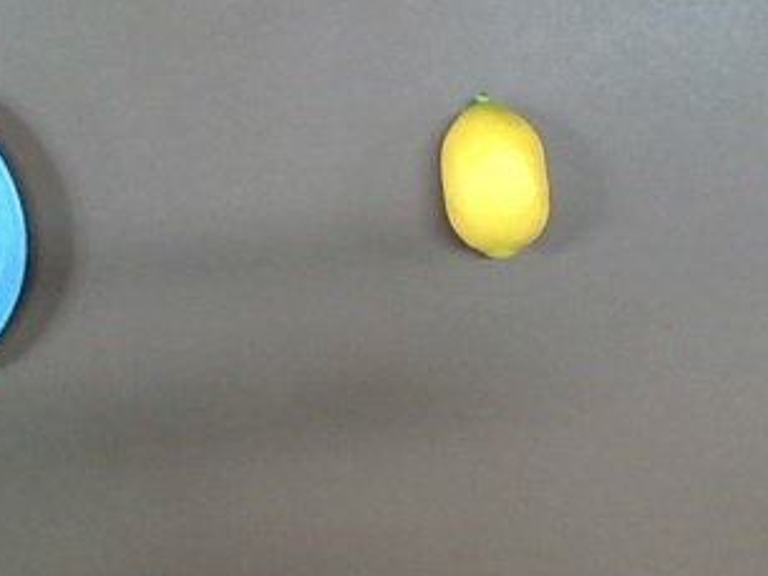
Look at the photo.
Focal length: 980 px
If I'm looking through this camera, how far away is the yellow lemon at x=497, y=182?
About 53.1 centimeters.
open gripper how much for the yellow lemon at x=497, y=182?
About 5.9 centimeters.
